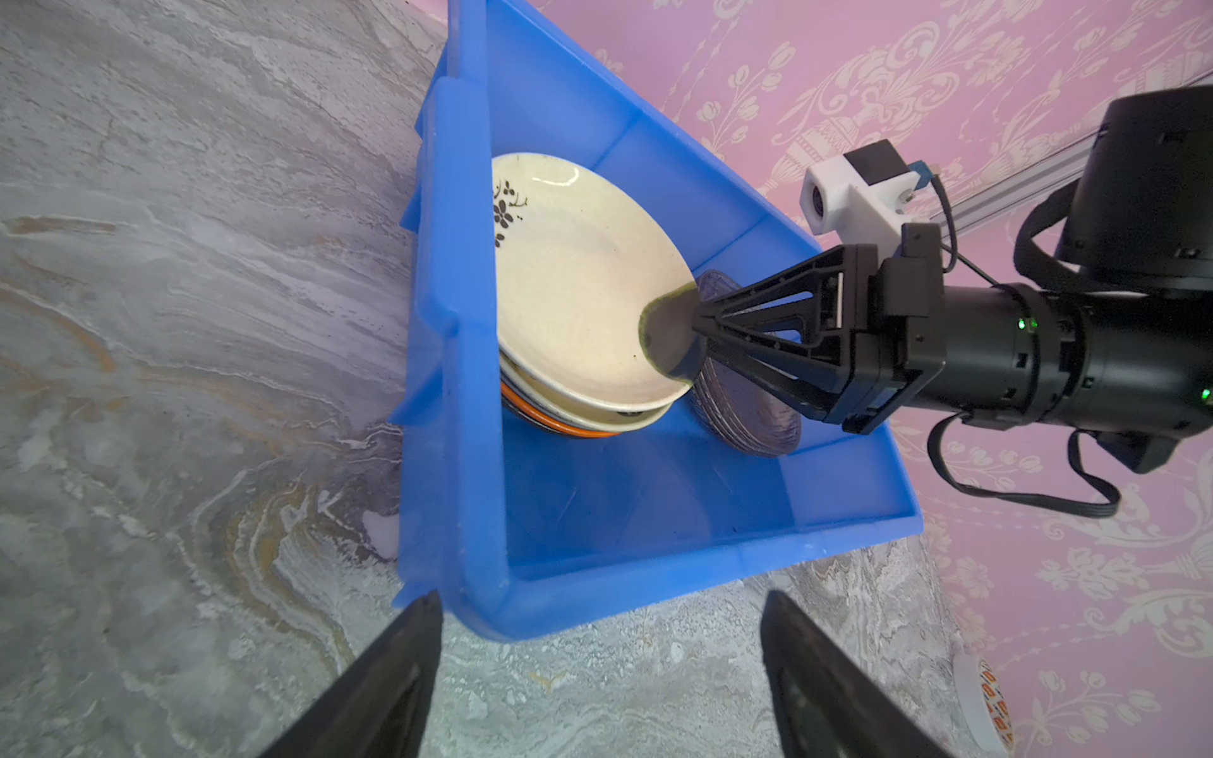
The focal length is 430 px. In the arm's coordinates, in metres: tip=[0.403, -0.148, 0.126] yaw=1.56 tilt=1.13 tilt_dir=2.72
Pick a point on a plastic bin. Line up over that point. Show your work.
Plastic bin: at (553, 532)
Spot straight below the gripper: (555, 619)
Offset right in the picture ≈ 0.062 m
Offset up in the picture ≈ 0.039 m
Picture right, in the arm's axes = (cos(yaw), sin(yaw)) = (cos(1.56), sin(1.56)) = (0.011, 1.000)
Picture up, in the arm's axes = (-sin(yaw), cos(yaw)) = (-1.000, 0.011)
Move = offset right × picture right + offset up × picture up = 0.062 × (0.011, 1.000) + 0.039 × (-1.000, 0.011) = (-0.038, 0.062) m
Goal = tip + move = (0.403, -0.148) + (-0.038, 0.062) = (0.365, -0.086) m
Length of the move = √((-0.038)² + 0.062²) = 0.073 m
Already lined up (within 0.02 m)? 0.073 ≥ 0.02, so no
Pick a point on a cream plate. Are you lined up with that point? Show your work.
Cream plate: at (587, 256)
Spot straight below the gripper: (555, 619)
Offset right in the picture ≈ 0.049 m
Offset up in the picture ≈ 0.179 m
Picture right, in the arm's axes = (cos(yaw), sin(yaw)) = (cos(1.56), sin(1.56)) = (0.011, 1.000)
Picture up, in the arm's axes = (-sin(yaw), cos(yaw)) = (-1.000, 0.011)
Move = offset right × picture right + offset up × picture up = 0.049 × (0.011, 1.000) + 0.179 × (-1.000, 0.011) = (-0.178, 0.051) m
Goal = tip + move = (0.403, -0.148) + (-0.178, 0.051) = (0.225, -0.097) m
Length of the move = √((-0.178)² + 0.051²) = 0.185 m
Lined up (within 0.02 m)? 0.185 ≥ 0.02, so no
